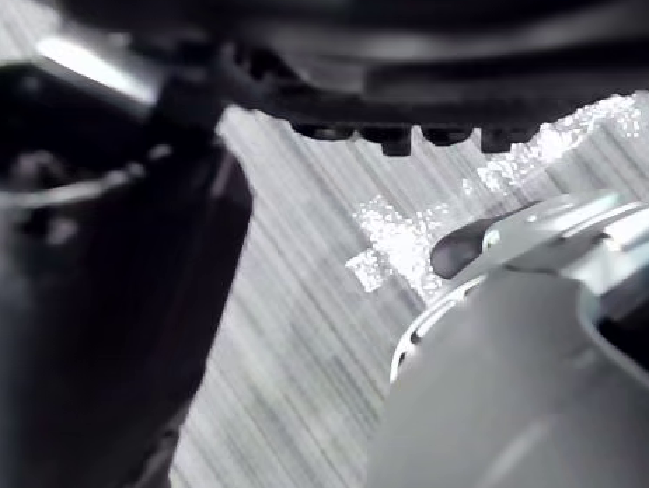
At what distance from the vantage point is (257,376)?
635mm

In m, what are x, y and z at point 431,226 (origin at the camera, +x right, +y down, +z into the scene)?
(0.145, -0.023, 0.564)

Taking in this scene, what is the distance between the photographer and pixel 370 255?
0.587 metres

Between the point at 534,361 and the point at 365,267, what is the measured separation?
1.568ft

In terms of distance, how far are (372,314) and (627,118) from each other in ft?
1.416

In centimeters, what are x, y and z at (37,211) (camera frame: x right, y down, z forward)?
(-2.7, -0.3, 4.4)

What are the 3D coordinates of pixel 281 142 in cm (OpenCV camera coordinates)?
(-6.0, -14.5, 61.2)

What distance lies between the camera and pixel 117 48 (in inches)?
2.01

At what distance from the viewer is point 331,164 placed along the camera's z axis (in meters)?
0.596

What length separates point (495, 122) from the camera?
0.064 m

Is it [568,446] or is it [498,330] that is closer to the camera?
[568,446]

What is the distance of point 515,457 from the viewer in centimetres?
8.8

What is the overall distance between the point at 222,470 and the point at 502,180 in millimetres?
571

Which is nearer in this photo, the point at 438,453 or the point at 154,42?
the point at 154,42

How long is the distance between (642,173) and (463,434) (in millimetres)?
568

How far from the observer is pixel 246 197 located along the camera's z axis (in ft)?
0.209

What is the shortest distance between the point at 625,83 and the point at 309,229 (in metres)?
0.561

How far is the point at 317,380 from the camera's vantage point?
615mm

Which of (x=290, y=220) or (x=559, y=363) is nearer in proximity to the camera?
(x=559, y=363)

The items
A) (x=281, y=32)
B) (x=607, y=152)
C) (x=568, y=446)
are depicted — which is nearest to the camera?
(x=281, y=32)

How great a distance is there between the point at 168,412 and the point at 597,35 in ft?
0.246

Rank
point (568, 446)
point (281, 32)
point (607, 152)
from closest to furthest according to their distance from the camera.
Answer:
1. point (281, 32)
2. point (568, 446)
3. point (607, 152)

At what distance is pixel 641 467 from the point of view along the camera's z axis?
0.067 metres
